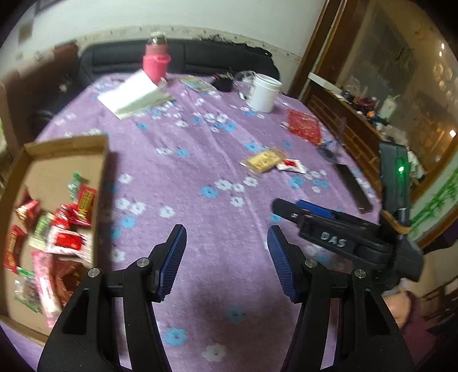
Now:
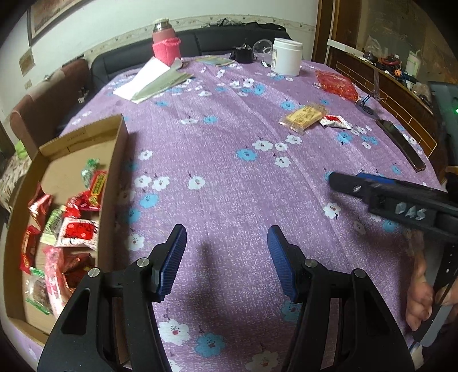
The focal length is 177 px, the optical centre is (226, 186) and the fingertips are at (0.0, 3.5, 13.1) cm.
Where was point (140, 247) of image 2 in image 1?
[121, 260]
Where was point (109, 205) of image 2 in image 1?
[95, 222]
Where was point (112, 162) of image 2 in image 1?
[99, 185]
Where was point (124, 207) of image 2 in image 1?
[106, 224]
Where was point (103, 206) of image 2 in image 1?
[93, 225]
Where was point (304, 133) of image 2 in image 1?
[261, 176]
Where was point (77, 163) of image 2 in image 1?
[61, 171]
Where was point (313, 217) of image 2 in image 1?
[255, 249]
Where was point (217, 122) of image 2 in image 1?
[188, 156]
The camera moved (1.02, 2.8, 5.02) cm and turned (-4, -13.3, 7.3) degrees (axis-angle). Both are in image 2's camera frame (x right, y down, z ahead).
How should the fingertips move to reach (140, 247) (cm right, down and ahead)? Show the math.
In image 1: (121, 260)
Lens distortion: too large to triangulate
Depth ≈ 14.1 cm
Right of the camera ≈ -7.9 cm
Down from the camera ≈ 5.6 cm
Offset = (right, down, depth) − fingertips = (-7.9, 5.6, 14.1) − (0.0, 3.5, 13.1) = (-7.9, 2.1, 1.0) cm
If I closed now, would that point be between the fingertips? no
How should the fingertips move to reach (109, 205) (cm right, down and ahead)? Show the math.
In image 1: (95, 222)
Lens distortion: too large to triangulate
Depth ≈ 14.4 cm
Right of the camera ≈ -11.5 cm
Down from the camera ≈ 1.8 cm
Offset = (right, down, depth) − fingertips = (-11.5, 1.8, 14.4) − (0.0, 3.5, 13.1) = (-11.5, -1.7, 1.3) cm
If I closed now, would that point be between the fingertips? no
